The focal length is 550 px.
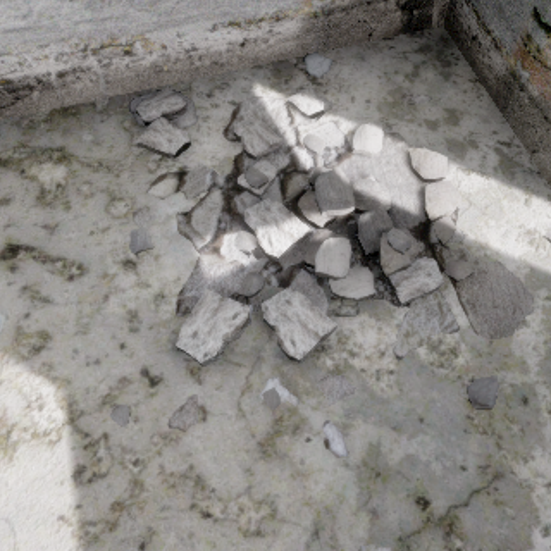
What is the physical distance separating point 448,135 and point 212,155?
157 cm

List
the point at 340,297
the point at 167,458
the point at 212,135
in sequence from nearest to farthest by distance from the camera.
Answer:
the point at 167,458 → the point at 340,297 → the point at 212,135

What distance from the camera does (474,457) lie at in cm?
265

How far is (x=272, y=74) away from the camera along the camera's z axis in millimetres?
3876

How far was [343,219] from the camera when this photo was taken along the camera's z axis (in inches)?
129

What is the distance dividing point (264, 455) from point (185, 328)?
758mm

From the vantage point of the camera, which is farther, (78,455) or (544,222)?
(544,222)

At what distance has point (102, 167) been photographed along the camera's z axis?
142 inches

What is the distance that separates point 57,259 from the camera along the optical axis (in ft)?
10.9

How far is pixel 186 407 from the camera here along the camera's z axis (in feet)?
9.45

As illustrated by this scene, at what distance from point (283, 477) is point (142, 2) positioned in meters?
2.78

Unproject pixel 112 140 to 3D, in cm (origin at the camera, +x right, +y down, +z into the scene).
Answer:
(-103, -90, 370)

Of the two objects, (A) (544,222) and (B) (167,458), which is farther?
(A) (544,222)

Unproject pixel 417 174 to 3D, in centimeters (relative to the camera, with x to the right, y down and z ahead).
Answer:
(91, -65, 336)

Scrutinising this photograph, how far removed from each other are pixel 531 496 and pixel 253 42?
321 centimetres

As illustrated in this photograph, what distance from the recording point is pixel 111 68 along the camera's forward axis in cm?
366

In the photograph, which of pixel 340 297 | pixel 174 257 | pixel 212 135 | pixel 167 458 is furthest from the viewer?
pixel 212 135

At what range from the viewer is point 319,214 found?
323cm

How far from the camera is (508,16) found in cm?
314

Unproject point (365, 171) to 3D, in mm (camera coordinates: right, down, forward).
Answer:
(589, -678, 3431)

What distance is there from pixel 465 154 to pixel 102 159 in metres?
2.35

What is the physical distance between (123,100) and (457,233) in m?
2.42

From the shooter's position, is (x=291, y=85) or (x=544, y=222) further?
(x=291, y=85)
